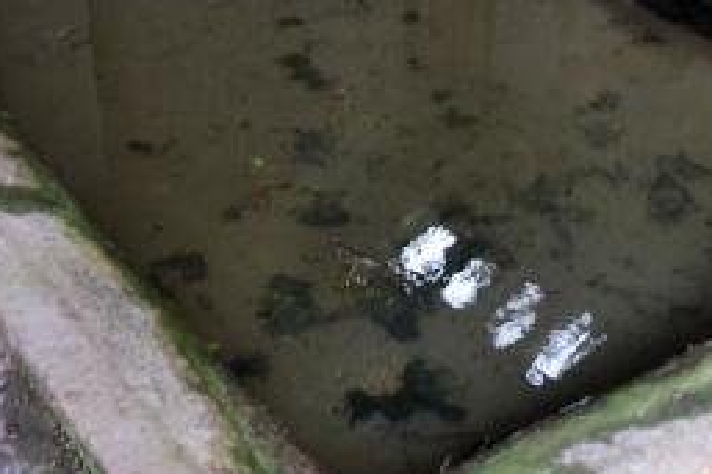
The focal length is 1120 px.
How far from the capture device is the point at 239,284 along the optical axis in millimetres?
2941

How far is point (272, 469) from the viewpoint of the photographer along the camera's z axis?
2.06 metres

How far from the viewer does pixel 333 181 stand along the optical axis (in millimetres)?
3302

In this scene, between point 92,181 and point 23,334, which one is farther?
point 92,181

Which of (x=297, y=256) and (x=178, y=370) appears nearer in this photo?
(x=178, y=370)

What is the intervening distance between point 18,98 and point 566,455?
2.36 metres

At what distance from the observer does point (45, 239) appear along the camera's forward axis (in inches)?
98.7

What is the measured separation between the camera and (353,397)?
2606 millimetres

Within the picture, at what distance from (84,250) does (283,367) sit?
21.7 inches

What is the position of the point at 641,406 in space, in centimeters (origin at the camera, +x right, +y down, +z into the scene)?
(55, 32, 216)

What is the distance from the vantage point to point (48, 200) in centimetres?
267

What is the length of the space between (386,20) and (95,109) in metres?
1.15

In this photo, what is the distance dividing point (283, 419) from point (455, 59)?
1781 millimetres

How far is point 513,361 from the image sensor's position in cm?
269

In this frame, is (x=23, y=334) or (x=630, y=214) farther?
(x=630, y=214)

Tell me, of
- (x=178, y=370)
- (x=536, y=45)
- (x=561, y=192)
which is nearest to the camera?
(x=178, y=370)

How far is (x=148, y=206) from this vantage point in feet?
10.5

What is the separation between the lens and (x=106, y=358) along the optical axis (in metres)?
2.19

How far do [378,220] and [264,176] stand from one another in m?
0.40

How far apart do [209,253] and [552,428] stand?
3.98ft

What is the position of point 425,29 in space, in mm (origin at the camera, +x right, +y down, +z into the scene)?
(257, -770, 4089)

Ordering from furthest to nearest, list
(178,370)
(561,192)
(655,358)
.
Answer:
(561,192)
(655,358)
(178,370)

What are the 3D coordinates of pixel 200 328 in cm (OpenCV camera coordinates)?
(-38, 22, 280)
